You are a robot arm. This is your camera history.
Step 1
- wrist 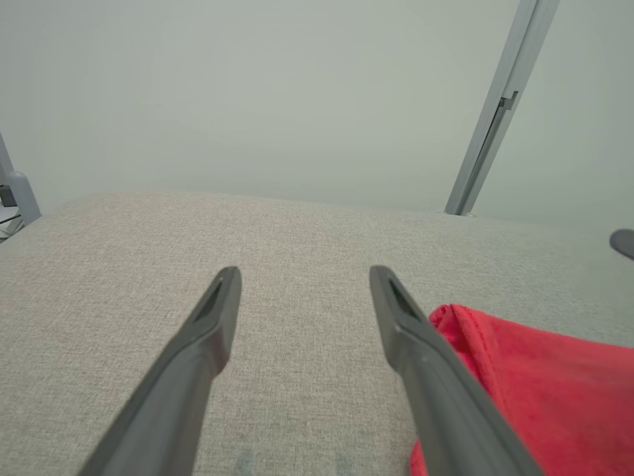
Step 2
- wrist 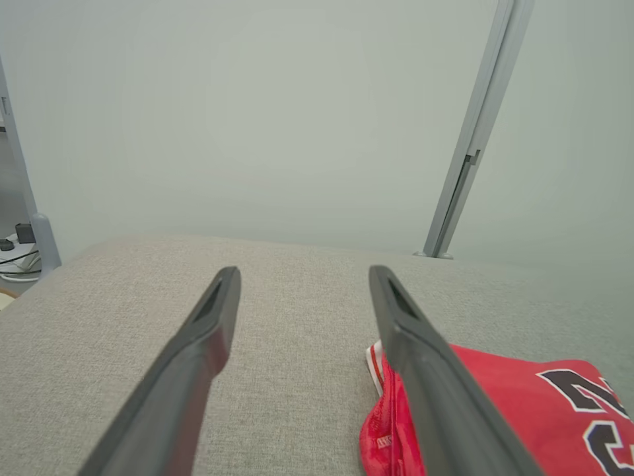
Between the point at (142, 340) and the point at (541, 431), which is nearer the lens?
The point at (541, 431), it seems.

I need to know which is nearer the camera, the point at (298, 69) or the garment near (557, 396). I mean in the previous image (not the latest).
The closer one is the garment near (557, 396).

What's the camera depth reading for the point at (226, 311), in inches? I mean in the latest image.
The depth is 3.3 in.

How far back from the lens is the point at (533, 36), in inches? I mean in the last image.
The point at (533, 36) sits about 25.5 in away.

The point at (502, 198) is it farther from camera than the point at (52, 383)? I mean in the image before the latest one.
yes

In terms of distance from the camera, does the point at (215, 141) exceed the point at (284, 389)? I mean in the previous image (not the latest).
yes

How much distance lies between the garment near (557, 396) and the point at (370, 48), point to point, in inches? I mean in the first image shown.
About 23.8 in, straight-line.

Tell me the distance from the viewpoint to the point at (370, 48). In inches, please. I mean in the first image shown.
About 23.2 in from the camera.

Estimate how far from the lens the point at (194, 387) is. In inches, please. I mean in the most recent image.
It's roughly 2.6 in from the lens.

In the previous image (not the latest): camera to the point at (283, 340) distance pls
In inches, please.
8.5 in from the camera.

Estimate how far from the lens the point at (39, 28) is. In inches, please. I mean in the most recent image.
Somewhere near 23.8 in.

